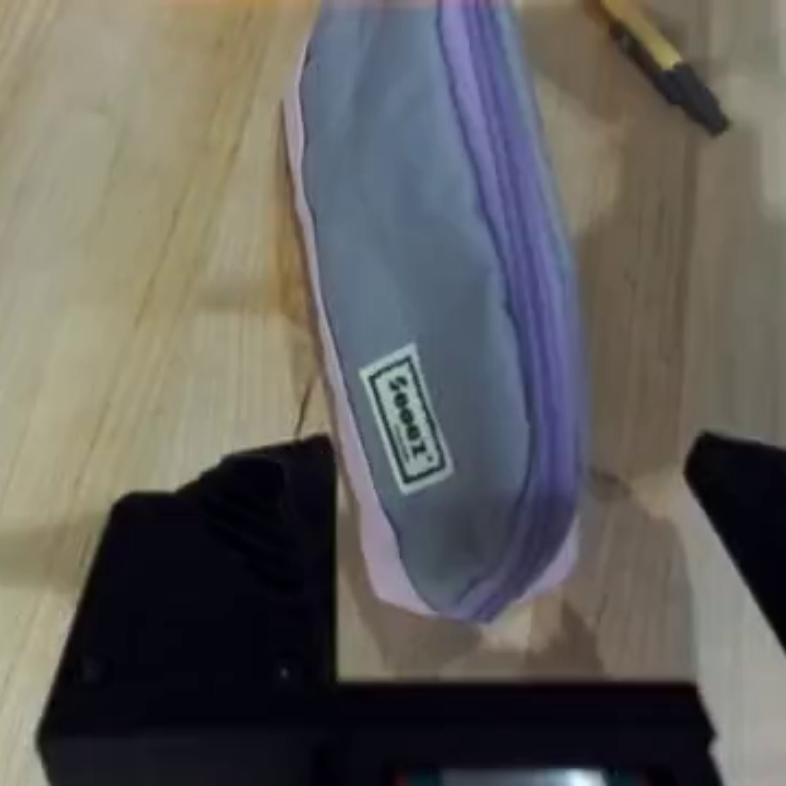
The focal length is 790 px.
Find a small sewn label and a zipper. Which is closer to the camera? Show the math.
Small sewn label: pixel (398, 394), depth ≈ 22.9 cm
Zipper: pixel (501, 140), depth ≈ 20.6 cm
Comparison: 20.6 < 22.9
Closer to the camera: zipper
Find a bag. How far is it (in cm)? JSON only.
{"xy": [437, 249], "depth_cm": 21.1}
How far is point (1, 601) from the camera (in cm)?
25.9
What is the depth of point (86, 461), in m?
0.27
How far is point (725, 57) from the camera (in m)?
0.34
